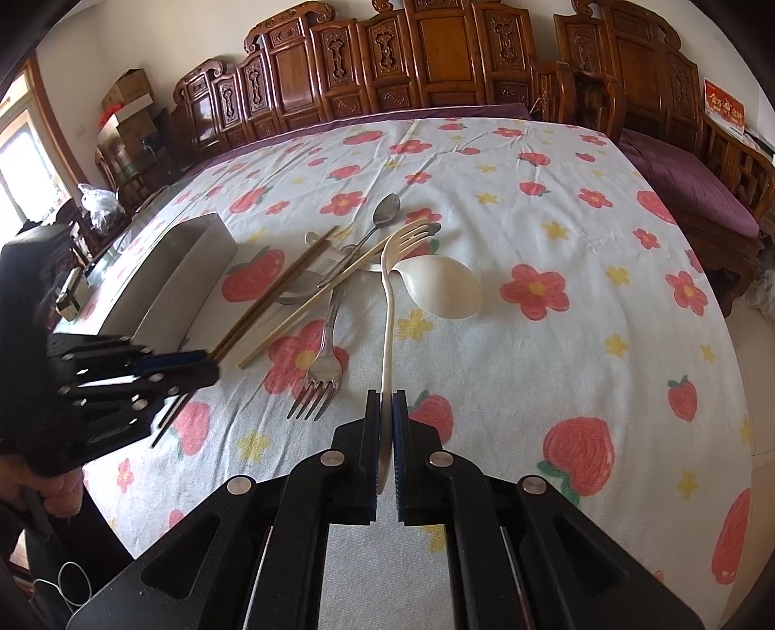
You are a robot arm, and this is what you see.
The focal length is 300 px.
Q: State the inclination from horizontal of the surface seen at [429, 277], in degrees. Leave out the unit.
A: 16
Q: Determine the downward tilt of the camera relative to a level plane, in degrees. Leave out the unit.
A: 50
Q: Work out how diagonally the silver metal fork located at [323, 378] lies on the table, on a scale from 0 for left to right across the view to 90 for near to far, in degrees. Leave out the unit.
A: 71
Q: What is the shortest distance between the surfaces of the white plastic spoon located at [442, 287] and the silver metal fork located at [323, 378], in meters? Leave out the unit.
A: 0.037
